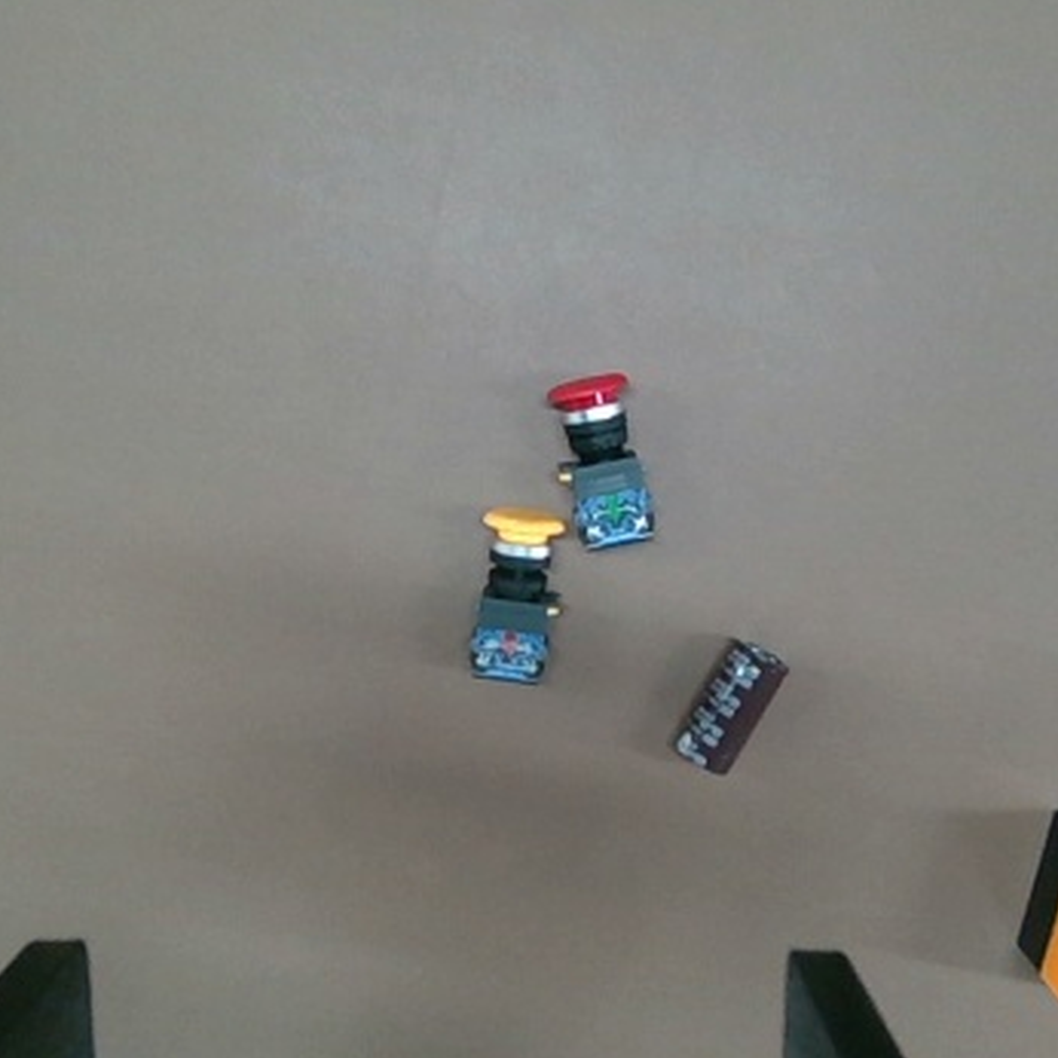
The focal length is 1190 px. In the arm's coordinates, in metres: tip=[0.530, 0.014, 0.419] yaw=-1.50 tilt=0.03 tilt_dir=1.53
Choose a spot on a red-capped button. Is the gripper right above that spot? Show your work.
Red-capped button: pixel (585, 392)
Where the gripper would land: (526, 579)
Offset right in the picture ~ 0.028 m
Offset up in the picture ~ 0.088 m
Picture right, in the arm's axes = (cos(yaw), sin(yaw)) = (cos(-1.50), sin(-1.50)) = (0.071, -0.997)
Picture up, in the arm's axes = (-sin(yaw), cos(yaw)) = (0.997, 0.071)
Move = offset right * picture right + offset up * picture up = 0.028 * (0.071, -0.997) + 0.088 * (0.997, 0.071) = (0.090, -0.022) m
Goal = tip + move = (0.530, 0.014) + (0.090, -0.022) = (0.620, -0.008) m
Distance to move = sqrt(0.090**2 + (-0.022)**2) = 0.093 m
Lined up (within 0.02 m)? 0.093 >= 0.02, so no
